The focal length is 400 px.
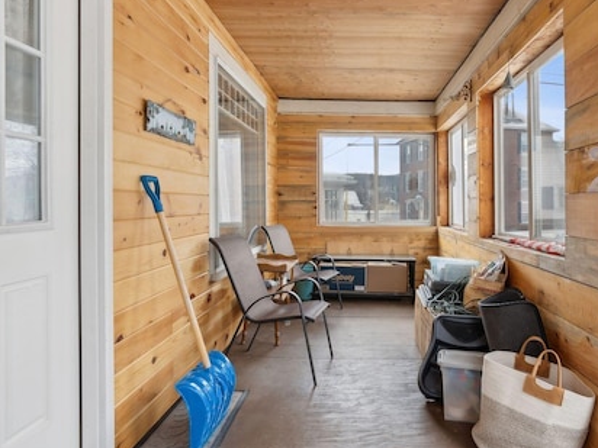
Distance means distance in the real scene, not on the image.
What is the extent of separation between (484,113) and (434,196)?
1954 mm

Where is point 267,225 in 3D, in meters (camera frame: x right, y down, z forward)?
(-0.30, 0.01, 4.42)

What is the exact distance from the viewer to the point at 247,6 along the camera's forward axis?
269cm

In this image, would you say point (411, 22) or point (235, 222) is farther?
point (235, 222)

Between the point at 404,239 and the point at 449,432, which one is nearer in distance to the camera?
the point at 449,432

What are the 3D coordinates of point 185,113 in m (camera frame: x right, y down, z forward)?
(-0.65, -0.66, 2.47)

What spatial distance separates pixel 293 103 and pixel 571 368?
4196mm

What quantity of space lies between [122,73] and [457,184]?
11.9ft

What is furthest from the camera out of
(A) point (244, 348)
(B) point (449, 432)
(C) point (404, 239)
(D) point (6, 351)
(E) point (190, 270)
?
(C) point (404, 239)

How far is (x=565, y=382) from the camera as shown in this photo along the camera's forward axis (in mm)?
1628

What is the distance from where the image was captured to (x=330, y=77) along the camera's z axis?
411 cm

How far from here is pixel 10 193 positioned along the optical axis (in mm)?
1493

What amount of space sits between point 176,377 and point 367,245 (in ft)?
10.2

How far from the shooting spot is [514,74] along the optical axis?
8.38 ft

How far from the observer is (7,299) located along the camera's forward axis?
146 cm

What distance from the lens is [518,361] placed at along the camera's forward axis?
1.72 metres

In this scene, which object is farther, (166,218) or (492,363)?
(166,218)

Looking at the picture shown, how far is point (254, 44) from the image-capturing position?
3.34m

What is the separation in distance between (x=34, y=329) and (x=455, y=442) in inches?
71.1

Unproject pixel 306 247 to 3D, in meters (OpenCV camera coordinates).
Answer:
(0.14, 0.29, 5.16)

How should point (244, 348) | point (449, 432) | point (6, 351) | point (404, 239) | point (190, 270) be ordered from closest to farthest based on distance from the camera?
point (6, 351) → point (449, 432) → point (190, 270) → point (244, 348) → point (404, 239)

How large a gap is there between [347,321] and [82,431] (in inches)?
100

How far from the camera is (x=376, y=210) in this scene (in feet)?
16.9
